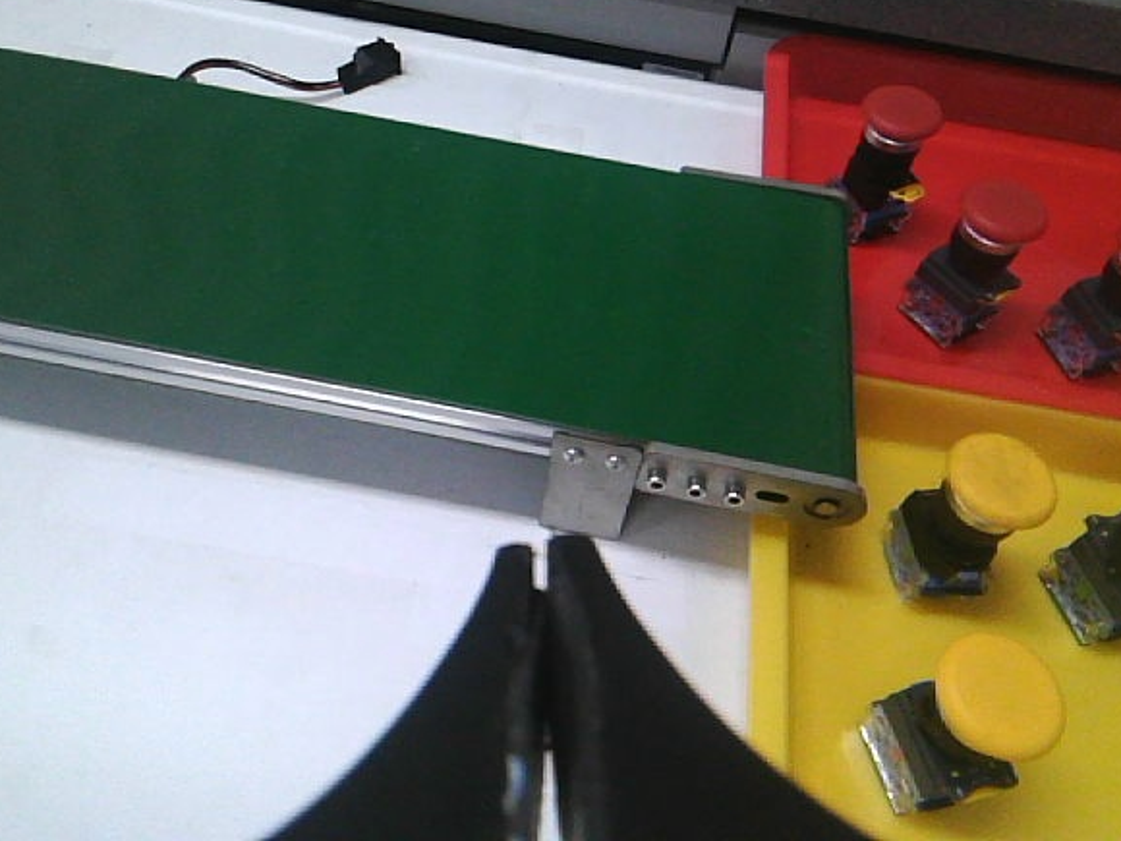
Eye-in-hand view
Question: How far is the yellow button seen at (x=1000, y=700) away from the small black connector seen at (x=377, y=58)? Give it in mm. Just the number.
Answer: 453

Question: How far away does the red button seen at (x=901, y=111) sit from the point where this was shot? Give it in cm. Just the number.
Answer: 46.0

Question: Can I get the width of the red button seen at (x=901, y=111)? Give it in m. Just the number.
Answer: 0.035

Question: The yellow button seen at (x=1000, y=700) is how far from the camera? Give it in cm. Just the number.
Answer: 28.6

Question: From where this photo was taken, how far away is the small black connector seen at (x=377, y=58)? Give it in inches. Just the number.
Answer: 22.0

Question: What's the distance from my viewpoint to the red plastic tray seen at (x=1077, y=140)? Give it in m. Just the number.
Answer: 0.576

